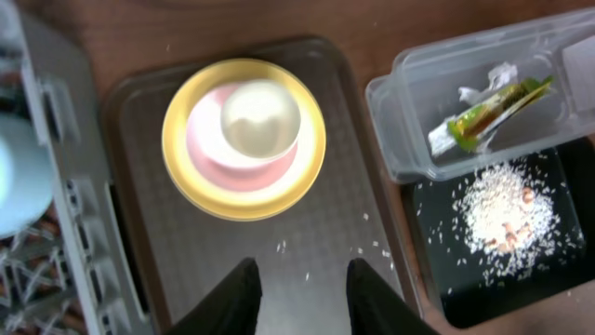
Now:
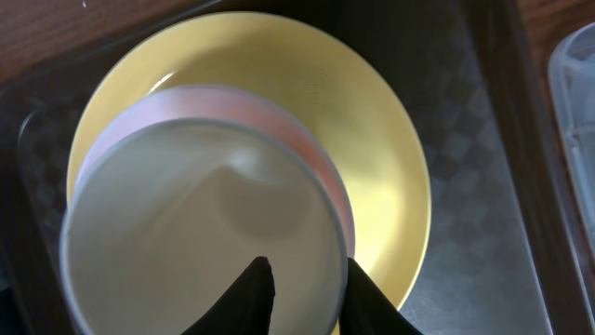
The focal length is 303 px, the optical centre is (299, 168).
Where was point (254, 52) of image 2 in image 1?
[254, 77]
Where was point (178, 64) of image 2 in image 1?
[219, 79]
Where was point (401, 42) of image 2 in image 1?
[312, 79]
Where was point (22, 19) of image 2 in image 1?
[129, 51]
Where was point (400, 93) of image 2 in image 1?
[312, 98]
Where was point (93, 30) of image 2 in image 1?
[170, 60]
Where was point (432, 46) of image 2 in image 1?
[324, 82]
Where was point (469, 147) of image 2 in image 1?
[339, 121]
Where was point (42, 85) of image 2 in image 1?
[139, 83]
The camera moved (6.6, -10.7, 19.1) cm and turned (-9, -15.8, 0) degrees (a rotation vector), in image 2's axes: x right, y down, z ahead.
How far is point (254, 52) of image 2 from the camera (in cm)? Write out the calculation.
In image 1: (254, 77)
Lens distortion: small
Corrected for the turn = (254, 77) rotated by (9, 15.8, 0) degrees = (338, 22)
Disparity in x = 338 - 254 = 84 px
Pixels from centre = 338 - 299 = 39 px
Depth = (focal length · move right - pixels from centre · move ahead) / disparity = (303 · 6.6 - 39 · 19.1) / 84 = (1999.8 - 744.9) / 84 = 1254.9 / 84 = 14.9 cm
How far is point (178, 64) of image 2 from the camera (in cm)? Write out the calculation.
In image 1: (219, 79)
Lens distortion: small
Corrected for the turn = (219, 79) rotated by (9, 15.8, 0) degrees = (302, 28)
Disparity in x = 302 - 178 = 124 px
Pixels from centre = 302 - 299 = 3 px
Depth = (focal length · move right - pixels from centre · move ahead) / disparity = (303 · 6.6 - 3 · 19.1) / 124 = (1999.8 - 57.3) / 124 = 1942.5 / 124 = 15.7 cm
